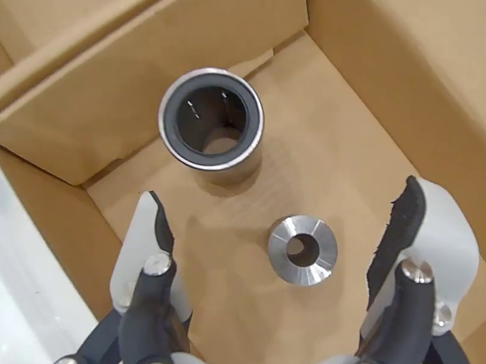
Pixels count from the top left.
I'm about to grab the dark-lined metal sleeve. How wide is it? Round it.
about 2 inches
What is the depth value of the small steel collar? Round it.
about 6 inches
